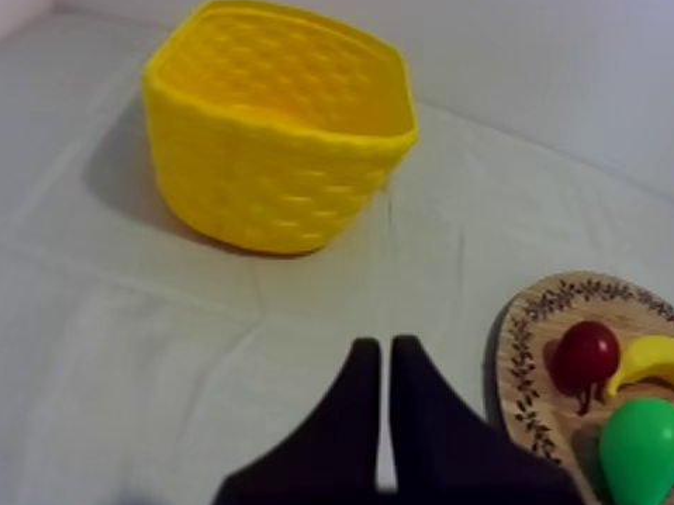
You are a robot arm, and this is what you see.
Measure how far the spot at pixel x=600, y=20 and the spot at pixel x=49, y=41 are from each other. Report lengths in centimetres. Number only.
66.4
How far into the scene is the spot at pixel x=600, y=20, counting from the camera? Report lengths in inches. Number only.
22.2
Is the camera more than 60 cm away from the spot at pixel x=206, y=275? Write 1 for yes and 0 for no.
0
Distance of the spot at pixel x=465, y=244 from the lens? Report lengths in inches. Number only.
19.1
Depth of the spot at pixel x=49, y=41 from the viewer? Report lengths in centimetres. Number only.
55.1
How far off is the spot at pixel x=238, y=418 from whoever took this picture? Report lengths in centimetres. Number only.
30.4
